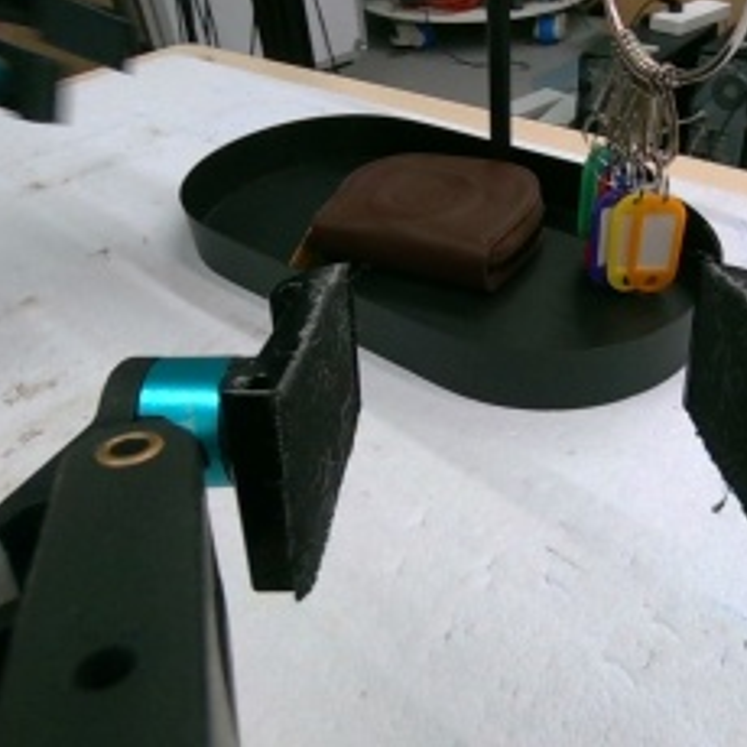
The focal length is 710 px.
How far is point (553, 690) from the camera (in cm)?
19.1
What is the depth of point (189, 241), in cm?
39.3
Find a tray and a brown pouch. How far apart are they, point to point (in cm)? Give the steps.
Tray: at (527, 326), depth ~ 31.6 cm
Brown pouch: at (430, 215), depth ~ 34.3 cm
Difference across the image ~ 7.1 cm
Depth difference = 34.3 - 31.6 = 2.7 cm
Distance = sqrt(difference across the image**2 + depth difference**2) = sqrt(7.1**2 + 2.7**2) = 7.6 cm
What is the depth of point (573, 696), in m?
0.190
